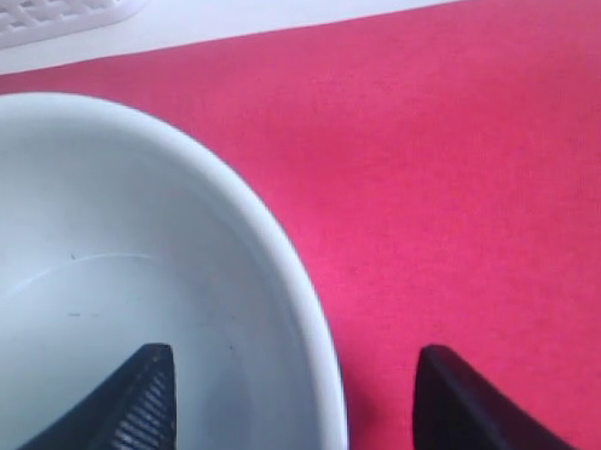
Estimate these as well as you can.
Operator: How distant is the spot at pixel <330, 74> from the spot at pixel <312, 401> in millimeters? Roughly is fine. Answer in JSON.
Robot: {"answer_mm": 87}
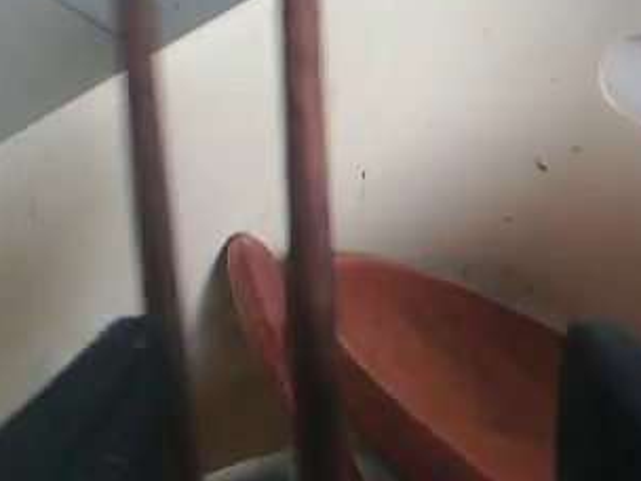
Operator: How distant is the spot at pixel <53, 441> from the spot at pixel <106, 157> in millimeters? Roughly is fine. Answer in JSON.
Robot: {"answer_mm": 113}
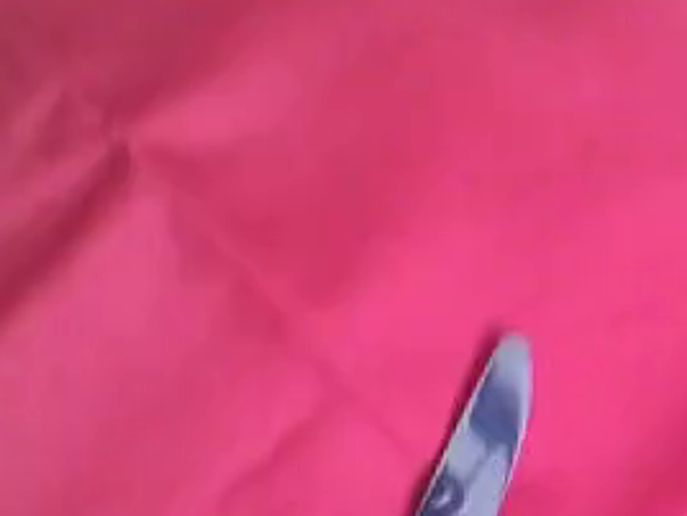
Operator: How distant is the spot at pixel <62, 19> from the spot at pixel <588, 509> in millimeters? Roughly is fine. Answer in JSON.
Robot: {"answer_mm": 171}
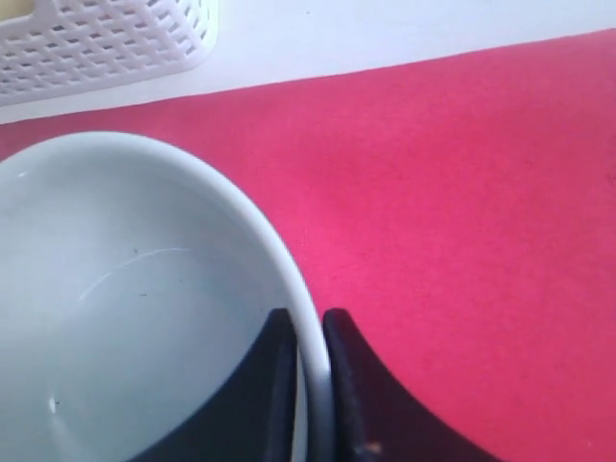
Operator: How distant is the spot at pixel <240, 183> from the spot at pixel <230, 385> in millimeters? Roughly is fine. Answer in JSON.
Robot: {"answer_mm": 97}
